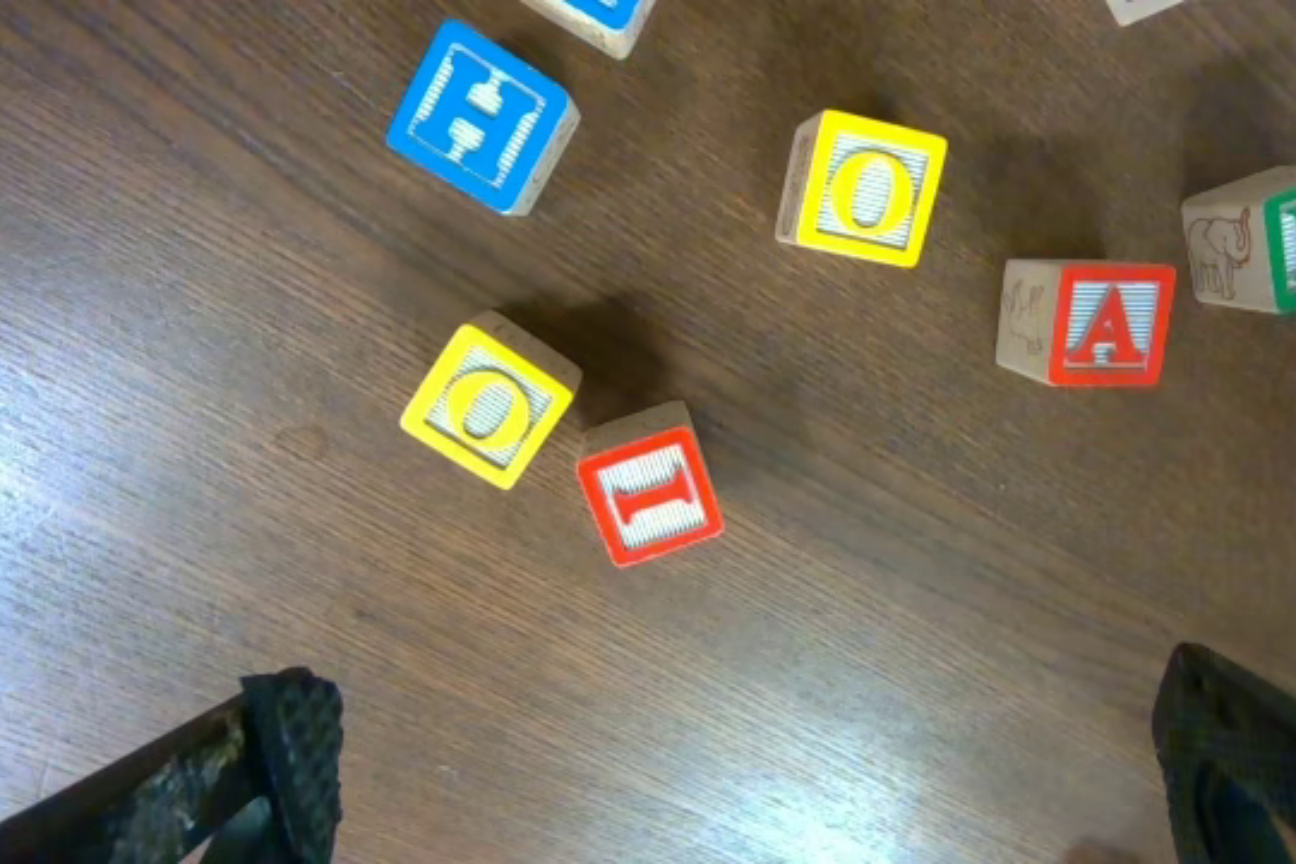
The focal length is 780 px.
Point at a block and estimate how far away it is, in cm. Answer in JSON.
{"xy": [862, 171], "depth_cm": 17.7}
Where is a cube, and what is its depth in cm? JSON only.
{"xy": [1285, 229], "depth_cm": 18.8}
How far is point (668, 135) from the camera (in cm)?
19.9
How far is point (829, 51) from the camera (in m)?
0.20
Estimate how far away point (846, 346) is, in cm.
21.7
